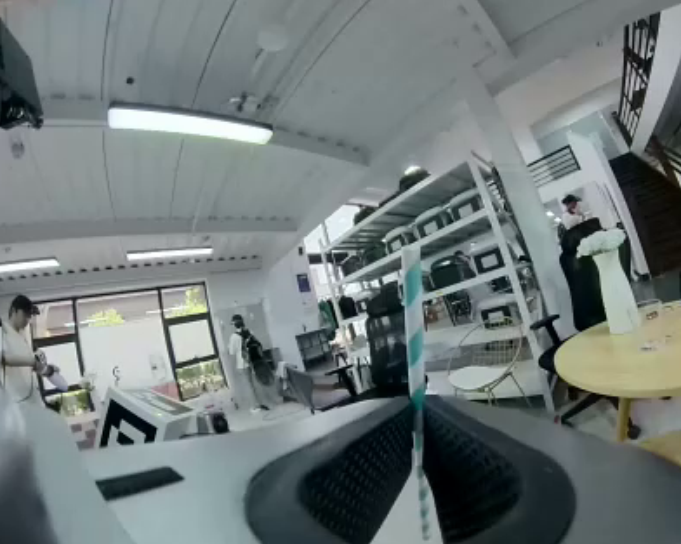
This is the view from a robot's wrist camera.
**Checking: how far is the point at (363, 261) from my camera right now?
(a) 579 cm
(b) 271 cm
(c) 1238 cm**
(b)

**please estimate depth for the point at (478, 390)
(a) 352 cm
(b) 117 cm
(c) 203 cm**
(b)

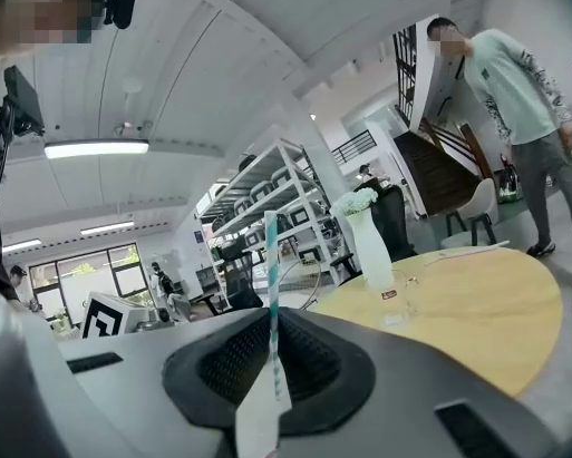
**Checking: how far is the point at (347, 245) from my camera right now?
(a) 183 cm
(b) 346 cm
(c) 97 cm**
(a)

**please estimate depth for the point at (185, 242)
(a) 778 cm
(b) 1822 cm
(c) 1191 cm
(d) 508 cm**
(d)

